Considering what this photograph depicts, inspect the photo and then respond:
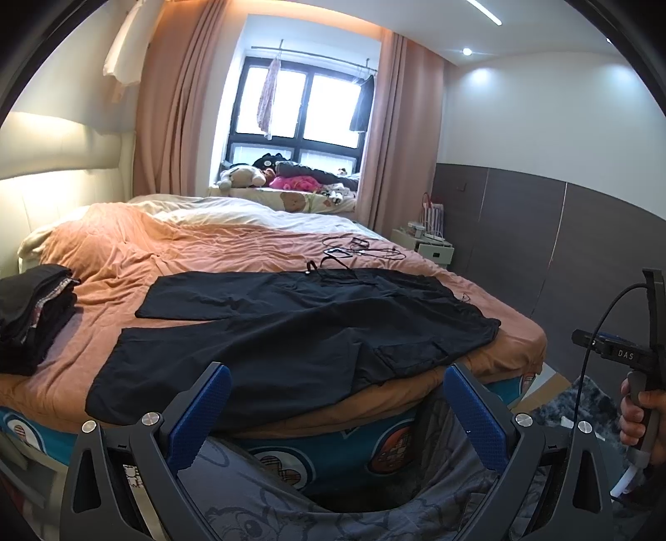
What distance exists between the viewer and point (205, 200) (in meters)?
1.40

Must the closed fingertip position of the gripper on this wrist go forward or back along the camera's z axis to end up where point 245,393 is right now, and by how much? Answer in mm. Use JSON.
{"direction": "forward", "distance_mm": 189}

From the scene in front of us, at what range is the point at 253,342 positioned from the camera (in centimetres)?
41.7

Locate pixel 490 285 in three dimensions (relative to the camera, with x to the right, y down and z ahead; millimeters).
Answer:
(1153, -27, 1631)

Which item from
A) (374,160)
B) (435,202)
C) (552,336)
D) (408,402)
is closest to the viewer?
(408,402)

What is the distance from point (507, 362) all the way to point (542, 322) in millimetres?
1160

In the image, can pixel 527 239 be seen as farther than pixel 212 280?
Yes

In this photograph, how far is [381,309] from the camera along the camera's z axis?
22.97 inches

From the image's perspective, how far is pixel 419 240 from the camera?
179.8cm

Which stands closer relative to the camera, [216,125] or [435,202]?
[216,125]

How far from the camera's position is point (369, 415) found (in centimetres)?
37.0

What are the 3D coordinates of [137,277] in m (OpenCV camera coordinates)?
(-0.567, -0.034, 0.586)

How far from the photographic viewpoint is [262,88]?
1.65 metres

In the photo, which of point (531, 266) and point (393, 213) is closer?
point (531, 266)

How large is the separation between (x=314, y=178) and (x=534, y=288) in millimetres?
1877

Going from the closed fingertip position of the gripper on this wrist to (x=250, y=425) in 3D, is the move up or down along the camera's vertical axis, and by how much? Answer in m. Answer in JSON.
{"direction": "down", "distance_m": 0.144}

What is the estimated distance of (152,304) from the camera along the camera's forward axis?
0.48 meters

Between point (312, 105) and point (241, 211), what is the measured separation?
194.0 cm

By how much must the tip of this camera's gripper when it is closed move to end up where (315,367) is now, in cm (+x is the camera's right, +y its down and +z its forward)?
(-2.8, 9.0, 26.8)

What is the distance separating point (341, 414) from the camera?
0.35 m

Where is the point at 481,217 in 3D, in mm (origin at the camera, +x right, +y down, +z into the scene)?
(1131, -548, 1679)

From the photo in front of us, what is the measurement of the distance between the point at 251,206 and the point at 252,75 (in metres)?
1.96

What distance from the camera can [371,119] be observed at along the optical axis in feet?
5.55

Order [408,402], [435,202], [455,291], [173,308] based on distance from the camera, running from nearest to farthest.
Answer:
[408,402], [173,308], [455,291], [435,202]

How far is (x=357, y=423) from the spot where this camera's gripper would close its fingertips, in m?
0.30

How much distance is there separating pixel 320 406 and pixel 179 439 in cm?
29.2

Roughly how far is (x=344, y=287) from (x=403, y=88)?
6.469ft
